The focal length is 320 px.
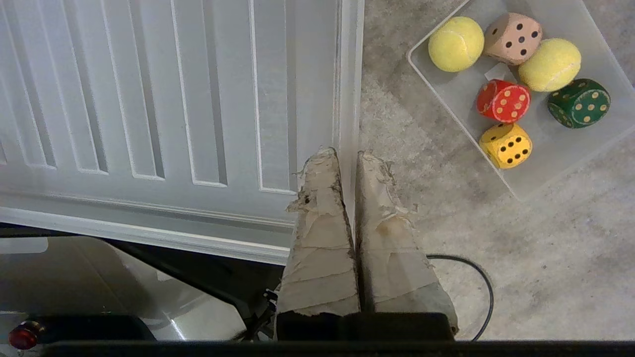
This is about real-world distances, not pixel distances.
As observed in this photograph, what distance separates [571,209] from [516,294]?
186 mm

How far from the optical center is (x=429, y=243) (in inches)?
21.70

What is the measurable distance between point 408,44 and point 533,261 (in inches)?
17.09

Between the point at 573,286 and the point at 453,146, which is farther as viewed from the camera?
the point at 573,286

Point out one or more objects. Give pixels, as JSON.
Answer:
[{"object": "clear box", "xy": [560, 153]}, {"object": "black cable", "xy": [491, 293]}]

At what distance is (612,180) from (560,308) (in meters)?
0.26

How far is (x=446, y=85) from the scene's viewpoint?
1.461 feet

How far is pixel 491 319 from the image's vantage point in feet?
2.01

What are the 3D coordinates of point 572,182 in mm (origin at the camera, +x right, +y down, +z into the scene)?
(400, 4, 496)

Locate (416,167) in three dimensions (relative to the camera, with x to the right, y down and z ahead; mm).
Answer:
(153, -19, 498)

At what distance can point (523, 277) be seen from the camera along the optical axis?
1.873 ft

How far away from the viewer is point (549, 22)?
0.38 meters

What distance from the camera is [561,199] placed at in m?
0.51

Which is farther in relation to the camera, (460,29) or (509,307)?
(509,307)

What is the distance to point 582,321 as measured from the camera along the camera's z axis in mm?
606

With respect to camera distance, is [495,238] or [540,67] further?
[495,238]

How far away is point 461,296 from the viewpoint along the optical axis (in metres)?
0.59

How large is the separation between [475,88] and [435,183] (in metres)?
0.15
